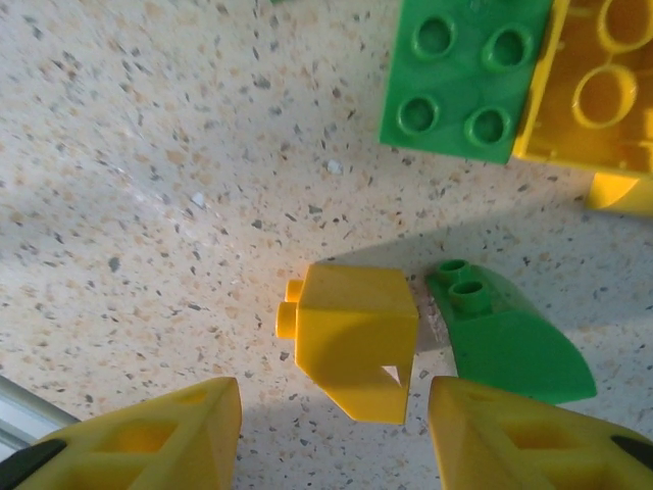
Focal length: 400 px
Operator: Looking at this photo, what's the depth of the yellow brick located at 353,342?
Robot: approx. 0.095 meters
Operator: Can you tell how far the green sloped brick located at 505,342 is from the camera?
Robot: approx. 0.093 meters
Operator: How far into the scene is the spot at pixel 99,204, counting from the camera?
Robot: approx. 0.121 meters
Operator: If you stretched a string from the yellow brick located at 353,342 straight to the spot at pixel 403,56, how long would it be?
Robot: approx. 0.066 meters
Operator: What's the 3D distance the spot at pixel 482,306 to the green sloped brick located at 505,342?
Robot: approx. 0.010 meters
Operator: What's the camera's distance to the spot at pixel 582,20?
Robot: approx. 0.084 meters
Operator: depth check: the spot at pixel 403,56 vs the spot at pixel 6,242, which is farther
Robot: the spot at pixel 6,242
